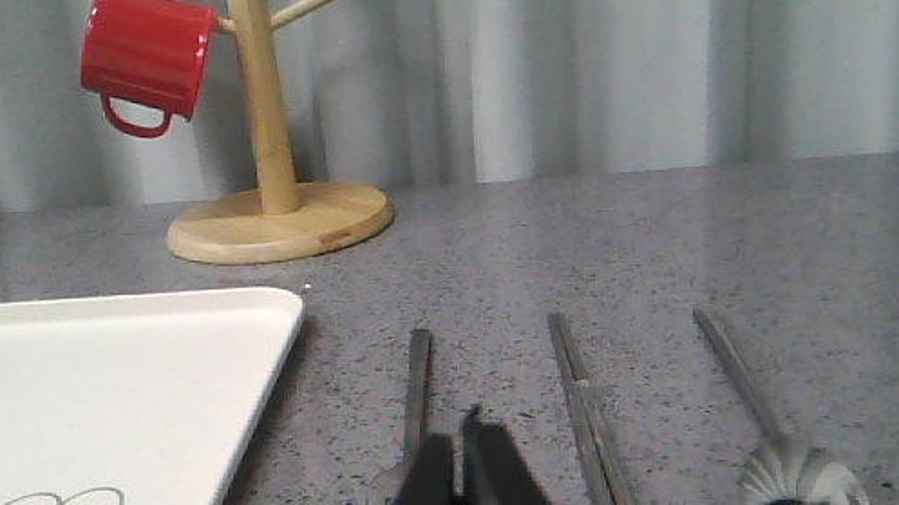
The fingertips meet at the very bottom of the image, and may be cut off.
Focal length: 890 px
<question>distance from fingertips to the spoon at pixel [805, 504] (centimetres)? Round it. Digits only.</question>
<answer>20</answer>
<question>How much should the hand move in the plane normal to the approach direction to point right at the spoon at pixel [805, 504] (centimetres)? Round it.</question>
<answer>right 11; down 10</answer>
